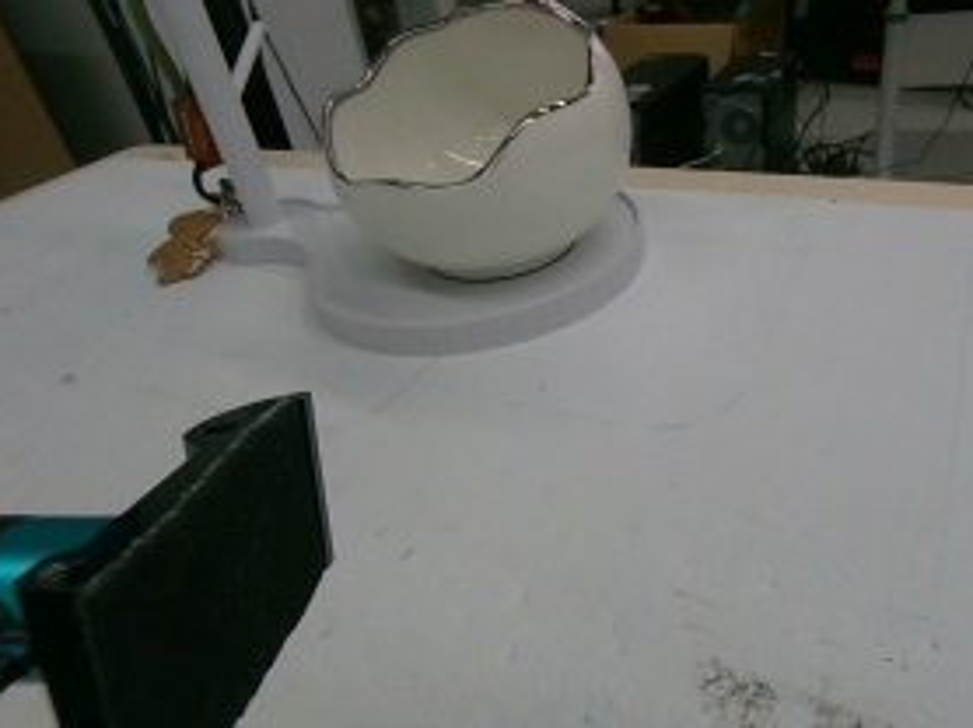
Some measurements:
How wide is the white egg-shaped bowl from the gripper's point of view? Answer: 12 cm wide.
